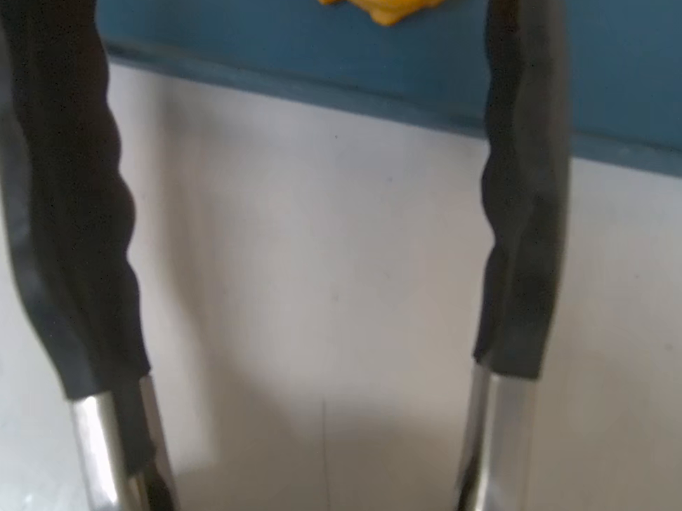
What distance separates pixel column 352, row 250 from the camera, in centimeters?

11.3 centimeters

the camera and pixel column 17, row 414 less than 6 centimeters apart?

Nope

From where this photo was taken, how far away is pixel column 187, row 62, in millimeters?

114 millimeters

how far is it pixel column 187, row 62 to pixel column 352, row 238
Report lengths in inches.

2.3 inches

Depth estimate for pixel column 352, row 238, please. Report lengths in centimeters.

11.4 centimeters

